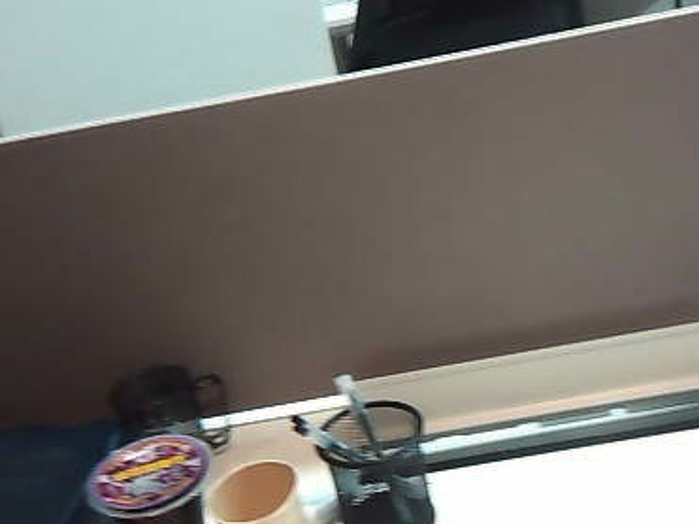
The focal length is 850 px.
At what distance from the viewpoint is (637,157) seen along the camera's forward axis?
0.777 metres

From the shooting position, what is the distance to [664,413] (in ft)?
2.574

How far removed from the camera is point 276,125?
2.530 ft

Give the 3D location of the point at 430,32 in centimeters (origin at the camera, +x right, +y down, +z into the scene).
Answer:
(18.4, -51.4, 195.4)

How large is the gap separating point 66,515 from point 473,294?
0.415 m

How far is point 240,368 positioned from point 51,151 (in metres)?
0.271

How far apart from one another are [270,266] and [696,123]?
1.359ft

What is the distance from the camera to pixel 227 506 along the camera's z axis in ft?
2.189

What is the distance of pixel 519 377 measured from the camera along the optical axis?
2.757 ft

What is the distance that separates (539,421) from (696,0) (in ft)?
11.508

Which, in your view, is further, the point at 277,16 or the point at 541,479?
the point at 277,16

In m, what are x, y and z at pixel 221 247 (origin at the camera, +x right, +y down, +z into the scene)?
(-0.121, -0.013, 0.821)

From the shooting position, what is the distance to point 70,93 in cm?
202.6

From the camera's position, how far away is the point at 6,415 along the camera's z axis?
35.59 inches

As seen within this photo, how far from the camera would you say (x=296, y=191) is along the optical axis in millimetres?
796

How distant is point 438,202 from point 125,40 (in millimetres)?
1490

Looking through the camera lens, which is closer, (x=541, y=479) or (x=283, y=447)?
(x=541, y=479)

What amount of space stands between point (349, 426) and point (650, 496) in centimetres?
25.9

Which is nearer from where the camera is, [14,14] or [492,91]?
[492,91]

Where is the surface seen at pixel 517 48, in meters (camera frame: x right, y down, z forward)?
(0.144, -0.183, 0.739)

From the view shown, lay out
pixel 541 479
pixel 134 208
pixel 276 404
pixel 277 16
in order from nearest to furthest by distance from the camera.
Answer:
pixel 541 479
pixel 134 208
pixel 276 404
pixel 277 16

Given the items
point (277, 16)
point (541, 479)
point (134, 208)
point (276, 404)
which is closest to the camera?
point (541, 479)

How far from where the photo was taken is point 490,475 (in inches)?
29.84
